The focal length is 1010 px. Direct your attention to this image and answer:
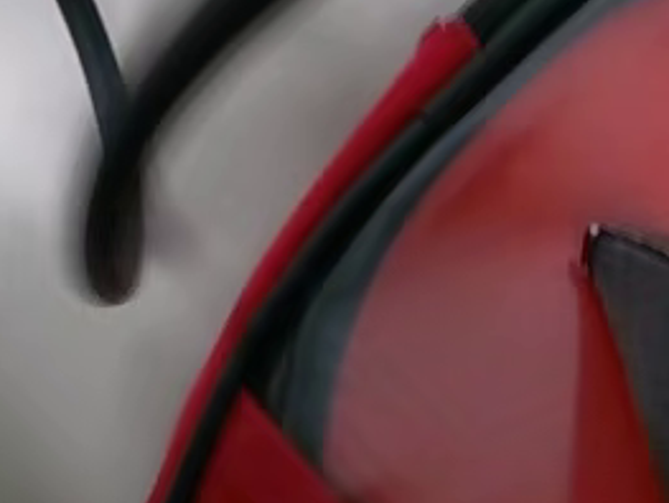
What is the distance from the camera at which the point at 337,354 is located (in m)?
0.098

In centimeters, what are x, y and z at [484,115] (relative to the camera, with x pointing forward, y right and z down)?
(10.5, 1.5, -1.4)

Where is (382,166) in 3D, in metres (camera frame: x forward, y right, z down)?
(0.103, 0.005, -0.009)

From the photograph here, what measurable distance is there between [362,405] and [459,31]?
40mm

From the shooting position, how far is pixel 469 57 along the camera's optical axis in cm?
10.5

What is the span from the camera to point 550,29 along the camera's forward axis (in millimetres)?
106

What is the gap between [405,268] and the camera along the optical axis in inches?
4.01

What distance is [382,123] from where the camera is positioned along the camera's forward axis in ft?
0.345

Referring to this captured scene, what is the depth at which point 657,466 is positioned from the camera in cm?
9.4

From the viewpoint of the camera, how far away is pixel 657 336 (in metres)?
0.096

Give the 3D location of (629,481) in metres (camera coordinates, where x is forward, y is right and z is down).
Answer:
(0.102, 0.027, 0.021)

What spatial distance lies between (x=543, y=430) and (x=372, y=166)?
3.0cm

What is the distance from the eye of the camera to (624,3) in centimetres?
10.8

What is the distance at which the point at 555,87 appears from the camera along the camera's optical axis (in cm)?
10.7
